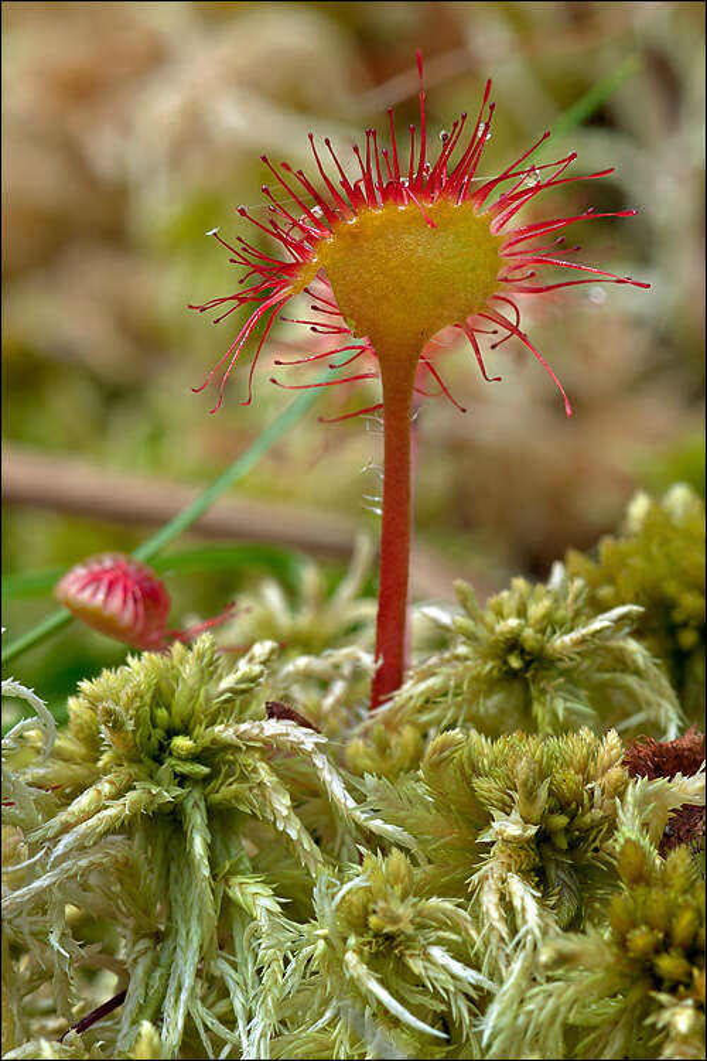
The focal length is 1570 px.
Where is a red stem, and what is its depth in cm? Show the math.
Pixel: (393, 531)
Endpoints: (374, 709), (402, 358)
Span in pixels = √((402 − 374)² + (709 − 358)²) = 352 px
Physical span ≈ 1.9 cm
Depth = focal length × physical span / span in pixels = 1570 × 1.9 / 352 = 8.5 cm
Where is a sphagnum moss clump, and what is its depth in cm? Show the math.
Pixel: (538, 668)
Endpoints: (410, 676), (659, 668)
Span in pixels = √((659 − 410)² + (676 − 668)²) = 249 px
Physical span ≈ 1.4 cm
Depth = focal length × physical span / span in pixels = 1570 × 1.4 / 249 = 8.8 cm
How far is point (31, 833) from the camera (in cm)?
7.5
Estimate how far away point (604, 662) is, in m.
0.09
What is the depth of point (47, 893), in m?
0.07
